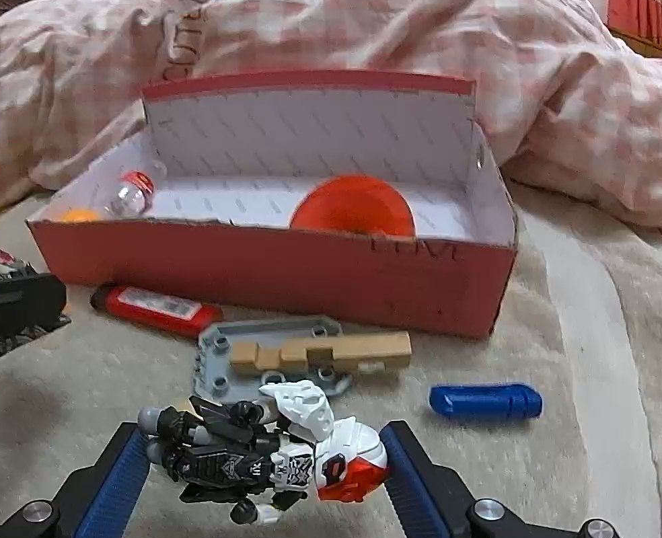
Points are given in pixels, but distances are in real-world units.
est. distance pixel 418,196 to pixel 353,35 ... 0.140 m
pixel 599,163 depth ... 0.262 m
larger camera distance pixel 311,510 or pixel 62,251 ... Pixel 62,251
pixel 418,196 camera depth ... 0.298 m
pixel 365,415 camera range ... 0.157 m
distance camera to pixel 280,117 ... 0.307 m
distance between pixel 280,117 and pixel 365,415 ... 0.237 m
